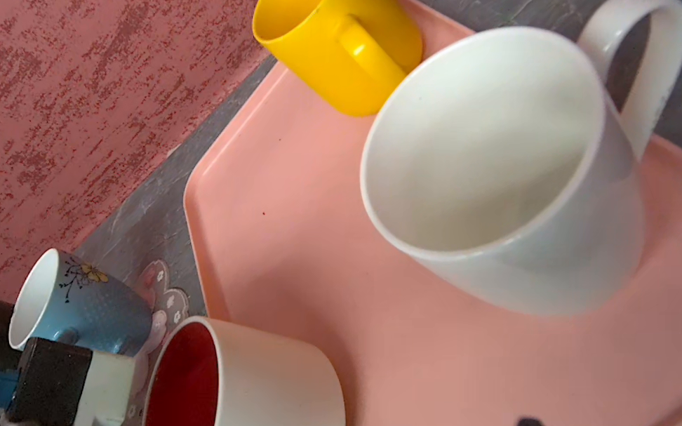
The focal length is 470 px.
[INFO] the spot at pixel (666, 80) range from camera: 18.6 cm
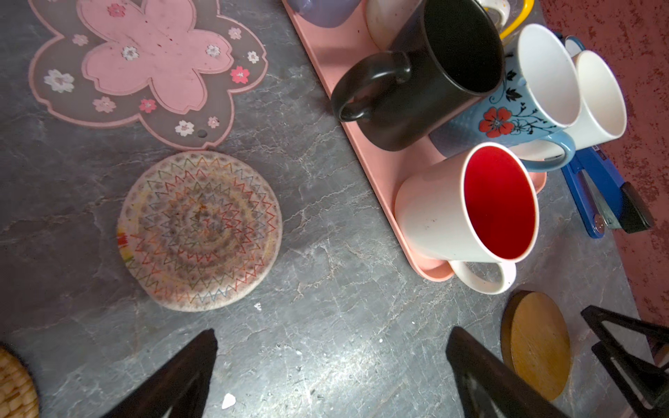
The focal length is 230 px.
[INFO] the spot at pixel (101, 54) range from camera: 16.5 cm
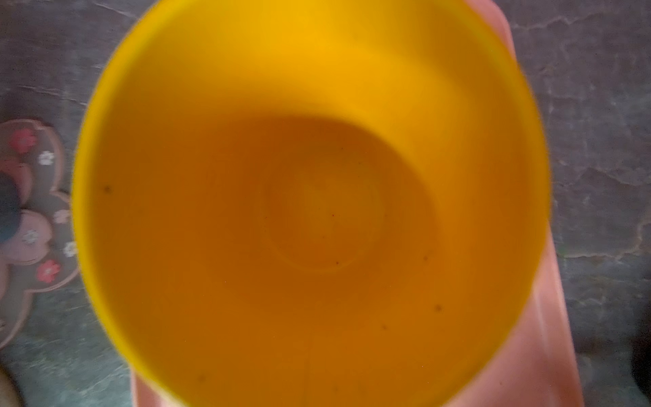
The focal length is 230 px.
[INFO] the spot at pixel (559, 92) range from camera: 16.3 cm
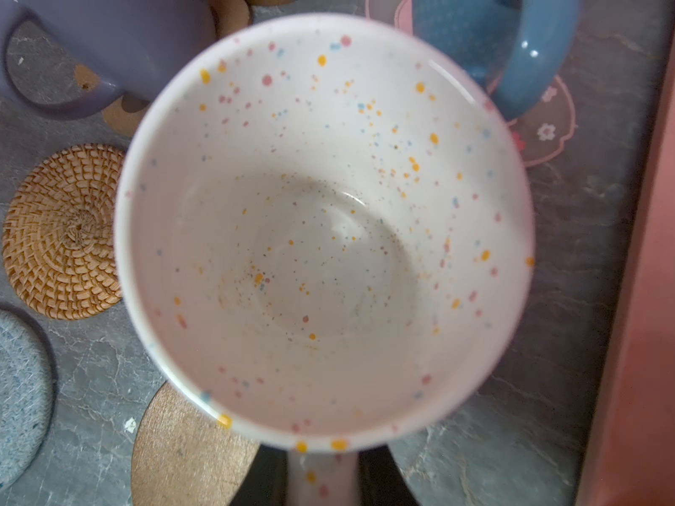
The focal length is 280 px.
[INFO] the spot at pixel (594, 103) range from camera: 17.3 cm
